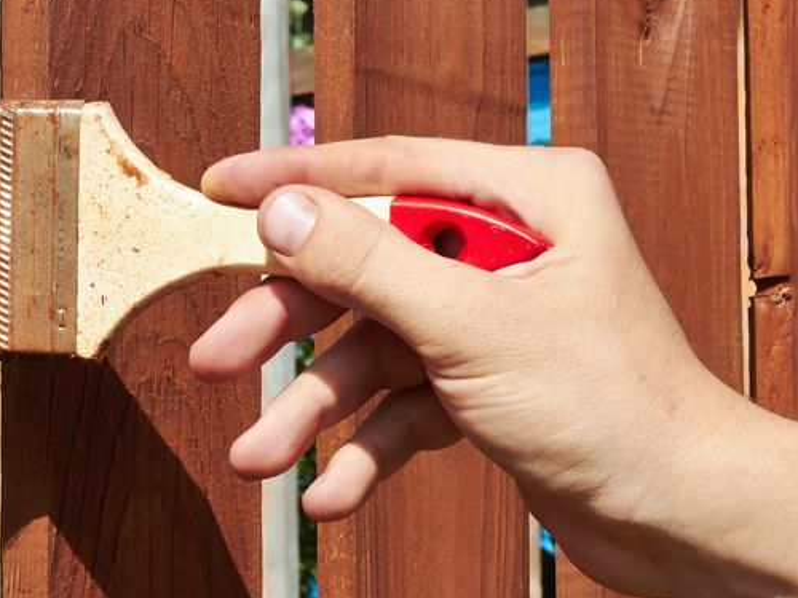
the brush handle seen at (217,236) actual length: 11.7 cm
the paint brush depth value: 53.9 cm
